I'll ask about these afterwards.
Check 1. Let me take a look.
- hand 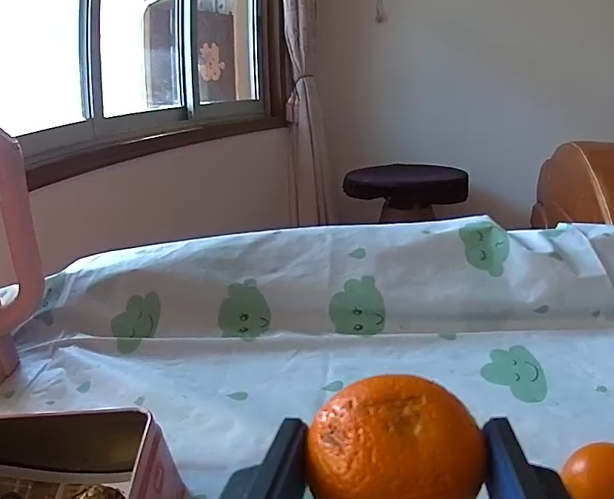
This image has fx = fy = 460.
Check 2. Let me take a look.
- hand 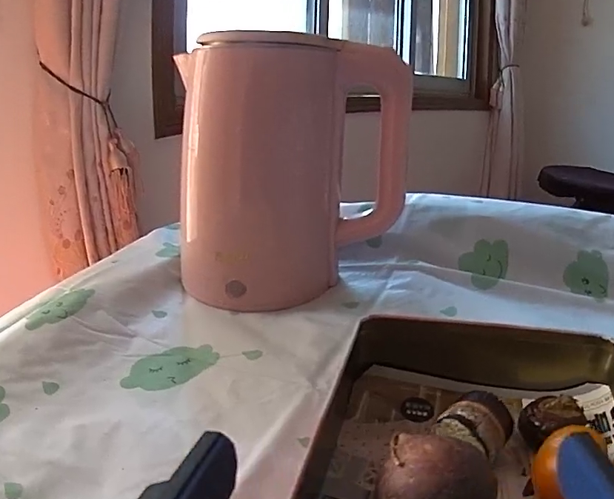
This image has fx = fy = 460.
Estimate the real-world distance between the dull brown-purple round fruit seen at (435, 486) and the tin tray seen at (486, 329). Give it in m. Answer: 0.12 meters
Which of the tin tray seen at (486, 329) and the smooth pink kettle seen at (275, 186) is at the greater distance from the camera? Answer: The smooth pink kettle
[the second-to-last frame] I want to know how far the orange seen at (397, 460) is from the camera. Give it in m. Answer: 0.09 meters
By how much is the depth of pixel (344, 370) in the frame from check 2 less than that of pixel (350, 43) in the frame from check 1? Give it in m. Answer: 2.20 meters
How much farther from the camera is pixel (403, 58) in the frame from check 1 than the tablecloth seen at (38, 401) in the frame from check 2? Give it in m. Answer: 2.09 meters
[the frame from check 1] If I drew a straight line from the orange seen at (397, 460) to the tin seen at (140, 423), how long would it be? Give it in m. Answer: 0.16 meters
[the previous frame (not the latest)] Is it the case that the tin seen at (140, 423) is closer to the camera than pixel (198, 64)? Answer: Yes
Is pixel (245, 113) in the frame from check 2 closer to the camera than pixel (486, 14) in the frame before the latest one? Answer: Yes
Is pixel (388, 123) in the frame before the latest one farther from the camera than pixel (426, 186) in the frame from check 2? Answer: Yes
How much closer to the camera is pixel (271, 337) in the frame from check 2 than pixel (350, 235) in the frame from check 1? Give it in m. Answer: 0.08 meters
